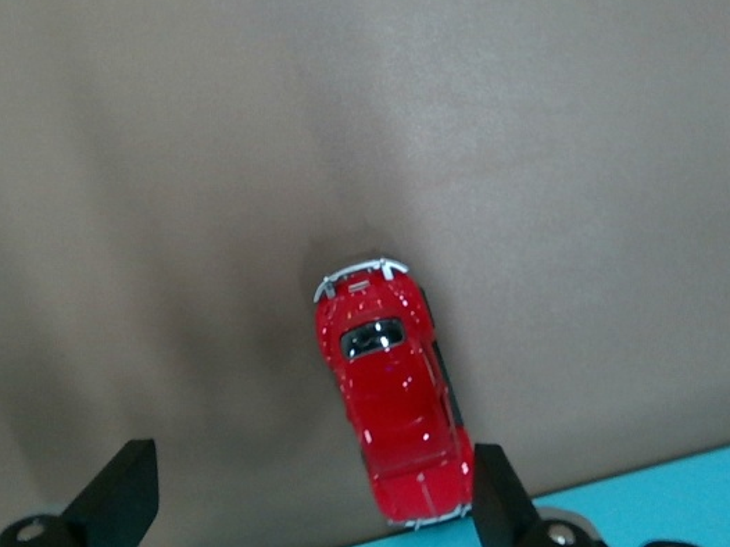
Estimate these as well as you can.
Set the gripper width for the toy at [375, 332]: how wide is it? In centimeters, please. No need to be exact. Around 4 cm.
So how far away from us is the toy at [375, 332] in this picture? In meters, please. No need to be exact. Around 0.20 m.
